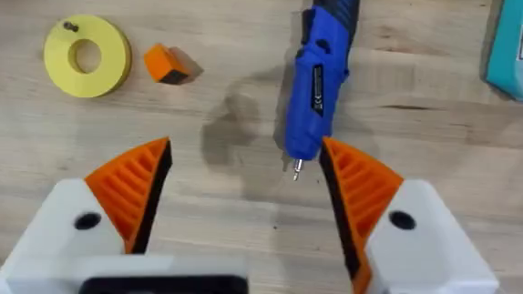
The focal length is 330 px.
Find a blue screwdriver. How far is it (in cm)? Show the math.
Pixel: (323, 66)
Endpoints: (293, 67), (346, 76)
Size in the image = √((346 - 293)² + (76 - 67)²) = 54 px
Physical size ≈ 5.4 cm
Distance from the camera = focal length · physical size / size in the image = 330 · 5.4 / 54 = 33.0 cm
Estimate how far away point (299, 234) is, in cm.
38.6
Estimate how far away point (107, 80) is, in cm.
35.9
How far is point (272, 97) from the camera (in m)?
0.373
